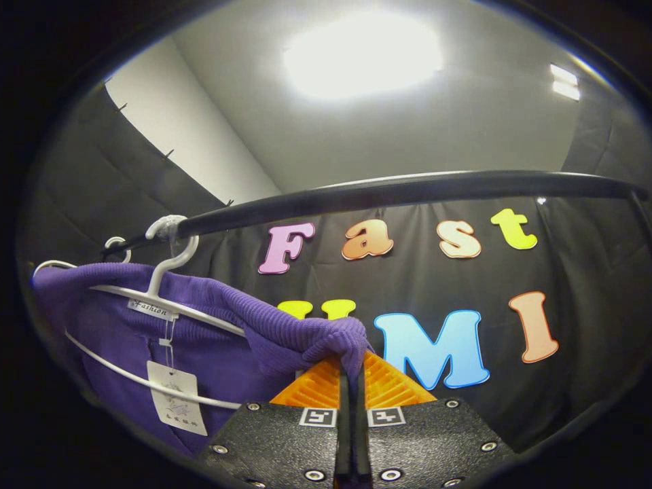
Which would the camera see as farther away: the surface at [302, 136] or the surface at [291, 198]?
The surface at [302, 136].
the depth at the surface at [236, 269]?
1.09 metres.
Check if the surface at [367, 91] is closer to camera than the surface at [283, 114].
Yes.
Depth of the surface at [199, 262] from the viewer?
1.12 metres.
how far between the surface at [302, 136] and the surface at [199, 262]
1.71 metres.
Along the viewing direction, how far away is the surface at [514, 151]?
1.44 metres.
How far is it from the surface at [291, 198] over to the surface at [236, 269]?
1.07 metres.
